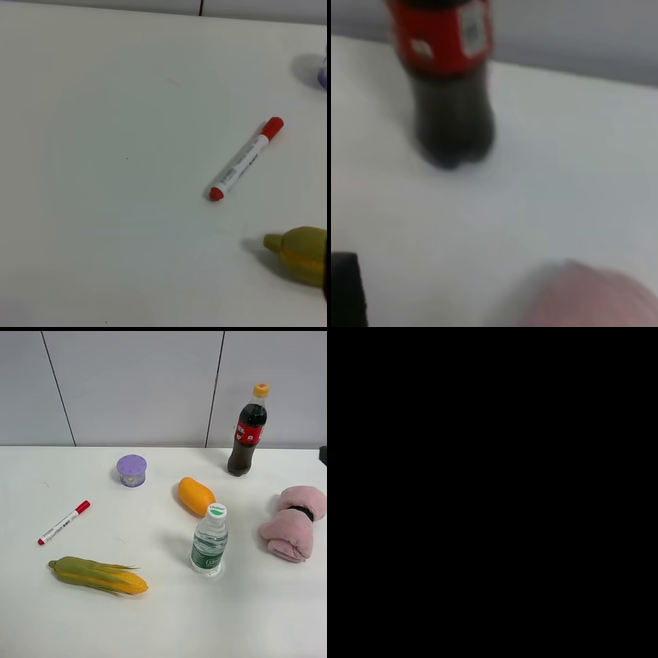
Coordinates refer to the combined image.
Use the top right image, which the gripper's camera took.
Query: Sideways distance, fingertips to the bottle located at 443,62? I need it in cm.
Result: 8.3cm left
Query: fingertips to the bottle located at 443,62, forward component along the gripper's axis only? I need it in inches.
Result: 8.7in
